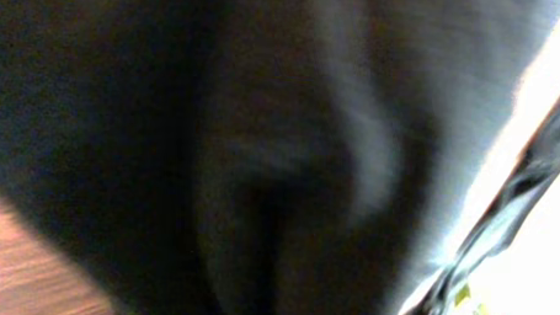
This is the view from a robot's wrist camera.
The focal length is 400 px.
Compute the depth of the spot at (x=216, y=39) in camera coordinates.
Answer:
7.5 centimetres
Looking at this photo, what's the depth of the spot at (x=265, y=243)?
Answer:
9.9 centimetres
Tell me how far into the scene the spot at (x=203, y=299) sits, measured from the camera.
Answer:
10.0 centimetres
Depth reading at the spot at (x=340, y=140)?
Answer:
9.4 centimetres
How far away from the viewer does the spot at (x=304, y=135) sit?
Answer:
9.0 centimetres
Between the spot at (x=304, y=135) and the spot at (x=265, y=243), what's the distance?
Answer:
2.9 centimetres
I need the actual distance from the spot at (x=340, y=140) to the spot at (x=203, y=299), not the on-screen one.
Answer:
5.1 centimetres
